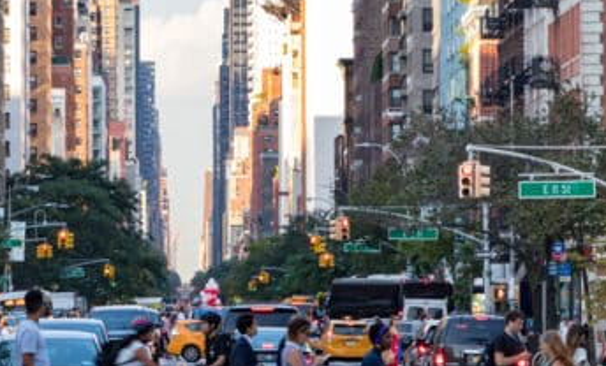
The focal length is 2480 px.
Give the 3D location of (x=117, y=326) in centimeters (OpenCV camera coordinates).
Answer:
(-487, 376, 6497)

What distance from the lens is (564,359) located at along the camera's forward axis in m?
27.6

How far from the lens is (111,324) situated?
65026 millimetres

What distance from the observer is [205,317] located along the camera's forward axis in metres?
34.2

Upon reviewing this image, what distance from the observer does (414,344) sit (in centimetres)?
5685

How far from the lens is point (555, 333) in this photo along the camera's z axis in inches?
1123

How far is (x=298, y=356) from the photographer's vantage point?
82.4ft

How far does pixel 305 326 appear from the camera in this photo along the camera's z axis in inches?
1025

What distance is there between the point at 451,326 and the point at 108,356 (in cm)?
1870

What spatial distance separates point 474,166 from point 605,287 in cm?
1078

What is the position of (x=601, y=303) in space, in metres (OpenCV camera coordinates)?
(9.46, 3.82, 79.40)

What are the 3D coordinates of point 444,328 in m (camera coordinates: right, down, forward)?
(2.79, 2.86, 49.18)

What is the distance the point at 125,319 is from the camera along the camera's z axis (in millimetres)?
65165

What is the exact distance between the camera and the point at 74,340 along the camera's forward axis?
3487 cm

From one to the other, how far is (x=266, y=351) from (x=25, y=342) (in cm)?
2312
